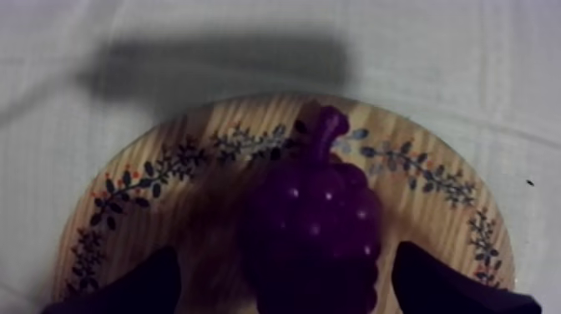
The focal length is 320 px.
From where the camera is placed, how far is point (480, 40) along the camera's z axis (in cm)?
18.4

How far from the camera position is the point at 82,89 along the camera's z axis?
6.86 inches

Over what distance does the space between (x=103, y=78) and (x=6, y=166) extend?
10.9cm

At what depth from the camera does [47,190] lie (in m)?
0.177

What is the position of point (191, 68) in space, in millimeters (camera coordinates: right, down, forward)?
(-51, -53, 176)

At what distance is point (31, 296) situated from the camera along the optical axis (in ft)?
0.592

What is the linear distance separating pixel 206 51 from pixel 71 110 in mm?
97

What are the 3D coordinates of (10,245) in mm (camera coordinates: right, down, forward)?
(-208, 67, 177)

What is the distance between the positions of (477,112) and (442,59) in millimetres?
43

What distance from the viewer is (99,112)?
17.5 cm

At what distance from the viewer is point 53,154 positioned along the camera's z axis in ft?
0.577

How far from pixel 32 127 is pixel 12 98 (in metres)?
0.033

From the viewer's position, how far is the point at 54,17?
0.171 m

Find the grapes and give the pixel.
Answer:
(313, 221)

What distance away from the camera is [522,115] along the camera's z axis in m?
0.186
